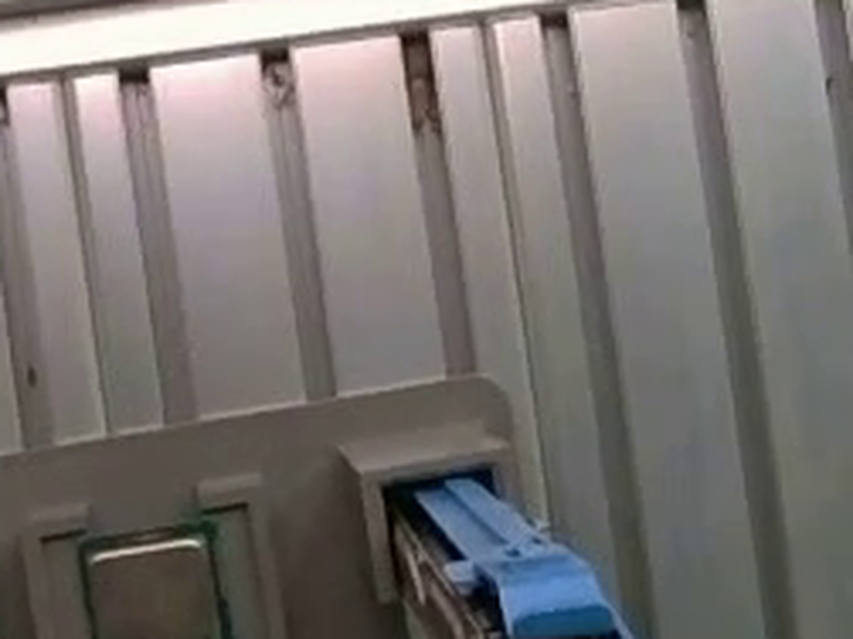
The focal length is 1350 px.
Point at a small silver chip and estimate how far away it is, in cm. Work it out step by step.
Location: (151, 582)
Edge pixels: (88, 609), (219, 592)
Apparent size = √((219 − 88)² + (609 − 592)²) = 132 px
True size ≈ 3.5 cm
Depth = focal length × true size / apparent size = 1350 × 3.5 / 132 = 35.8 cm
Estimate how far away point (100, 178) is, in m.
0.379
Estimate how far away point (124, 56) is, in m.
0.379
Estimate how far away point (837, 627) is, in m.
0.382
